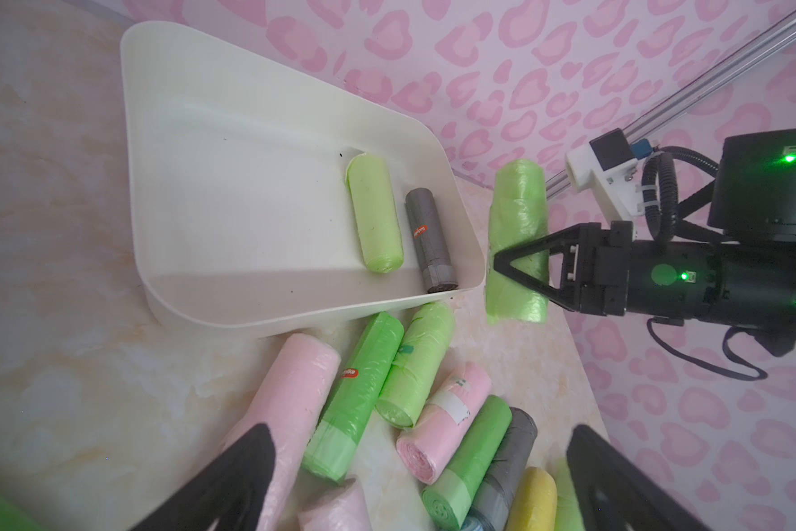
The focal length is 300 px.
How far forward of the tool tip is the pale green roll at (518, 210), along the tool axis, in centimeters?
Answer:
The pale green roll at (518, 210) is 18.8 cm ahead.
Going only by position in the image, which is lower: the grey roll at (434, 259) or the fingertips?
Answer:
The fingertips are lower in the image.
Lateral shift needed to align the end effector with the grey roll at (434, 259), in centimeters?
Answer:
Roughly 1.9 cm right.
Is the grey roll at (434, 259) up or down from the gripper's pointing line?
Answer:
To aim directly at the grey roll at (434, 259), the end effector must shift, in its own frame, down.
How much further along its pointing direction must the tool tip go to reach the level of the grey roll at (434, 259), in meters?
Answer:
Roughly 0.306 m ahead of the tips.
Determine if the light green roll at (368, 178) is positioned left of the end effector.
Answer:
yes
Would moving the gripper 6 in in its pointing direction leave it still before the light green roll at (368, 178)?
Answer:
yes
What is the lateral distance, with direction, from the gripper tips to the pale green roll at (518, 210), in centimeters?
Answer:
Approximately 8.3 cm right.
